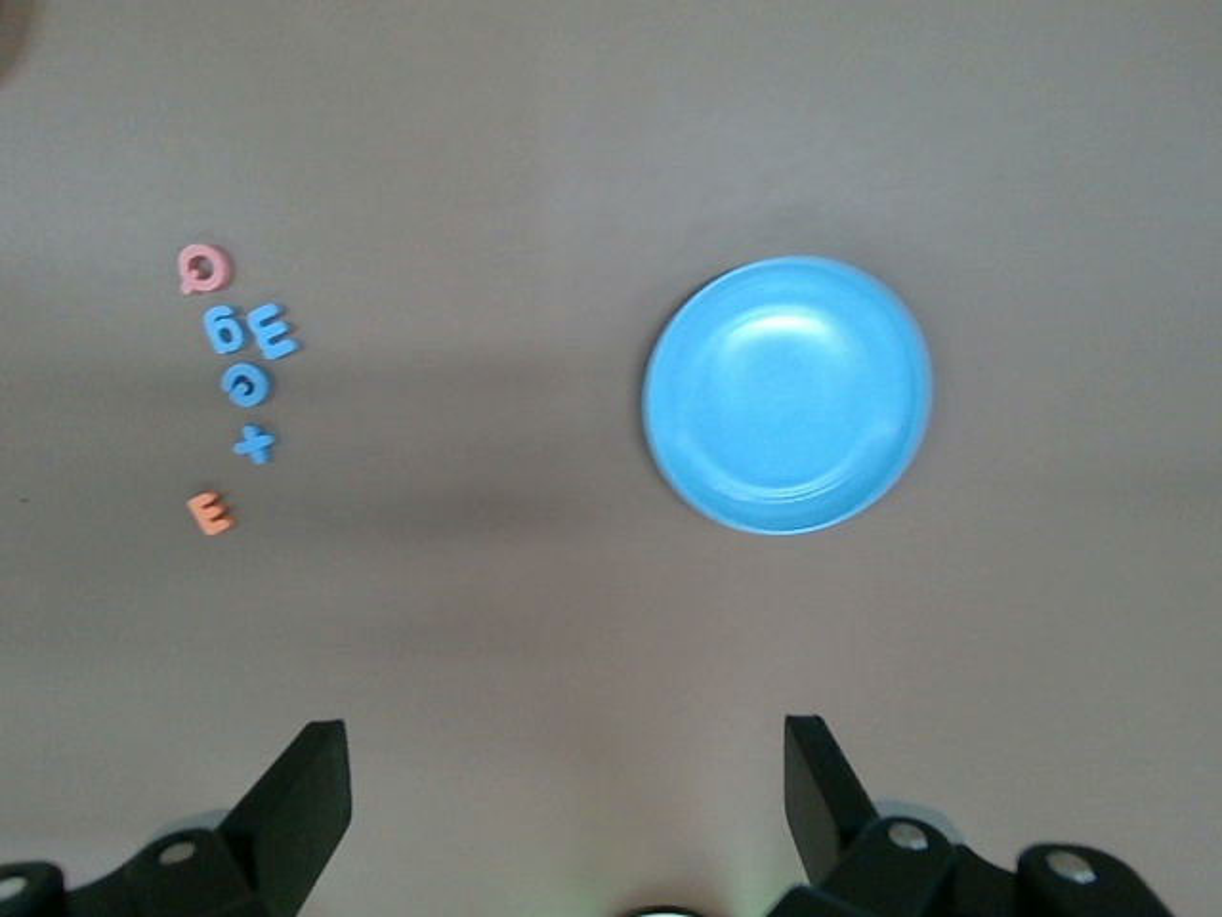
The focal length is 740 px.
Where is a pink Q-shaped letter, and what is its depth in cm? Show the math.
Position in the image: (193, 256)
Edge pixels: (178, 269), (230, 269)
Apparent size = 230 - 178 = 52 px
Real size ≈ 3.7 cm
Depth = focal length × real size / apparent size = 740 × 3.7 / 52 = 52.7 cm
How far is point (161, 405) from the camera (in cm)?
55.1
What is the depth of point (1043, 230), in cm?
50.8
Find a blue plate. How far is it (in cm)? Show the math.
Position in the image: (787, 381)
Edge pixels: (644, 395), (930, 395)
Apparent size = 930 - 644 = 286 px
Real size ≈ 20.1 cm
Depth = focal length × real size / apparent size = 740 × 20.1 / 286 = 52.0 cm
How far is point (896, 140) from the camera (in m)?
0.50
